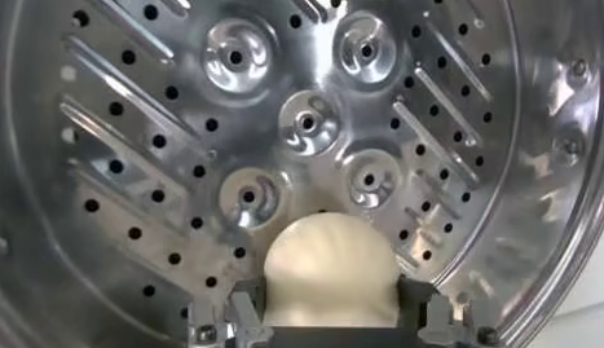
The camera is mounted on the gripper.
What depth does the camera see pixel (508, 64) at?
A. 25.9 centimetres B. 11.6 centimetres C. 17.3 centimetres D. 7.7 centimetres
A.

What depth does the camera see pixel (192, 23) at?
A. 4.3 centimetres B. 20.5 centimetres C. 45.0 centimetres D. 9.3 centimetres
B.

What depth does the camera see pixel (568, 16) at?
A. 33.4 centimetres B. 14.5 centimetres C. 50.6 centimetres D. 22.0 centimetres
D.

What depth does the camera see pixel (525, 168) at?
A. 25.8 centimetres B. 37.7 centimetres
A.

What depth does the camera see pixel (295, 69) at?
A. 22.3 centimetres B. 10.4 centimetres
A.

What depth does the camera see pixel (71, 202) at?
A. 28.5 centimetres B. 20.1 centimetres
B.

